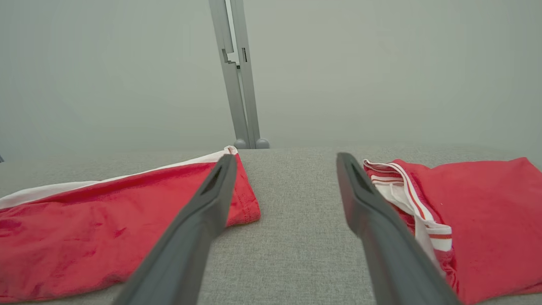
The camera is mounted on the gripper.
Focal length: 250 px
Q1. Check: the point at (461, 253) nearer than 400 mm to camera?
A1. yep

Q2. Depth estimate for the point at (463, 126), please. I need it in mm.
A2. 648 mm

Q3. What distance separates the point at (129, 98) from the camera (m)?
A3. 0.751 m

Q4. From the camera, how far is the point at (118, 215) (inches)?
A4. 11.3 in

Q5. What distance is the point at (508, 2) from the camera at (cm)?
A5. 49.3 cm

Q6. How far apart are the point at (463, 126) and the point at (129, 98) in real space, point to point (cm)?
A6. 95.5 cm

